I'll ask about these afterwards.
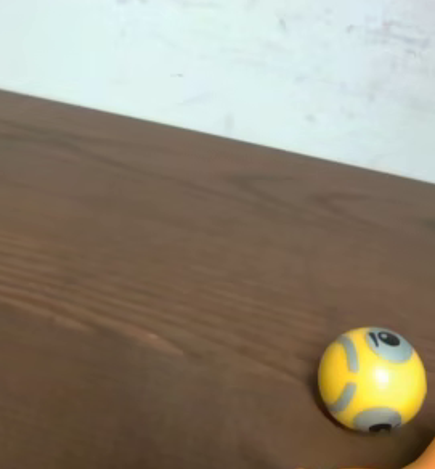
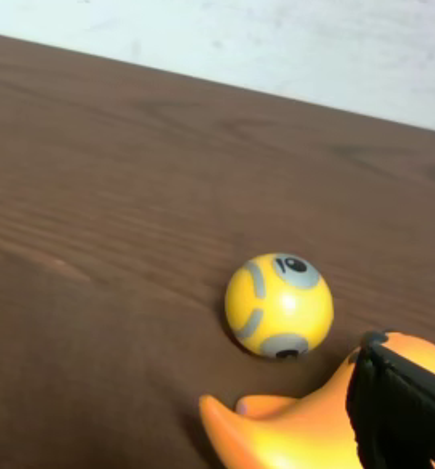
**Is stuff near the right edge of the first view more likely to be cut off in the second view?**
no

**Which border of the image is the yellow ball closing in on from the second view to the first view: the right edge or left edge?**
right edge

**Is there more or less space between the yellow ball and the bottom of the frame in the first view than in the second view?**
less

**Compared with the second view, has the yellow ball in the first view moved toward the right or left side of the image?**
right

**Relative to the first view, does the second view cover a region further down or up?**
down

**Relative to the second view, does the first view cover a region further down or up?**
up

